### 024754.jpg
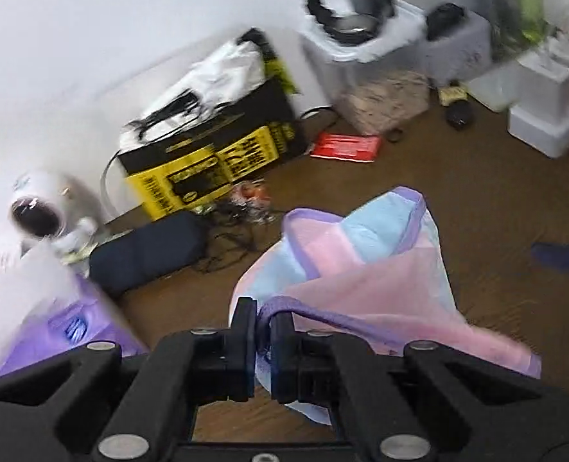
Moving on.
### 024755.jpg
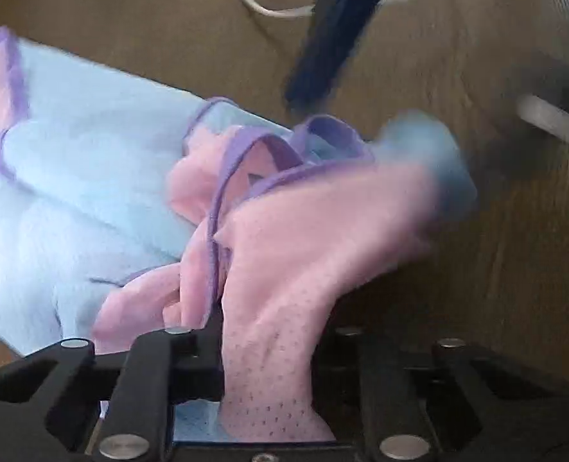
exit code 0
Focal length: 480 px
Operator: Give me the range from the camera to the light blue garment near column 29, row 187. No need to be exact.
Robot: The distance between the lens and the light blue garment near column 29, row 187 is 20 cm.
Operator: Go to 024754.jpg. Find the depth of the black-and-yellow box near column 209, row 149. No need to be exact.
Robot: The range from the camera to the black-and-yellow box near column 209, row 149 is 48 cm.
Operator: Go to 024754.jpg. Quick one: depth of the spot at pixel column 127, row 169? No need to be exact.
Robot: From the lens, the spot at pixel column 127, row 169 is about 47 cm away.
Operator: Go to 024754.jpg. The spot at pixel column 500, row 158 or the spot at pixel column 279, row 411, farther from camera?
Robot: Comparing the spot at pixel column 279, row 411 and the spot at pixel column 500, row 158, the more distant object is the spot at pixel column 500, row 158.
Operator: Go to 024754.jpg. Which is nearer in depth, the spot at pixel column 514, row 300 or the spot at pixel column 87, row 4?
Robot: Of the spot at pixel column 514, row 300 and the spot at pixel column 87, row 4, the one in front from the camera's view is the spot at pixel column 514, row 300.
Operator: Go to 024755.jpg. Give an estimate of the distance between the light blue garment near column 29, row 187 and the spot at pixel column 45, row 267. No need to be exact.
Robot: The actual distance between the light blue garment near column 29, row 187 and the spot at pixel column 45, row 267 is close to 5 cm.
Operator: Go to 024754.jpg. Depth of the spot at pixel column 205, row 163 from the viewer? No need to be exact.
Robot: The depth of the spot at pixel column 205, row 163 is 49 cm.
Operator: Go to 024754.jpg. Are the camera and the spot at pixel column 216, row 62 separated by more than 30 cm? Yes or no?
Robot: yes
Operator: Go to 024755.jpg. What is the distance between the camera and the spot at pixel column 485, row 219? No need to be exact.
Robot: Along the camera's viewing axis, the spot at pixel column 485, row 219 is 18 cm out.
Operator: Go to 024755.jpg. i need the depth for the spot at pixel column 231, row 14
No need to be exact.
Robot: Along the camera's viewing axis, the spot at pixel column 231, row 14 is 27 cm out.
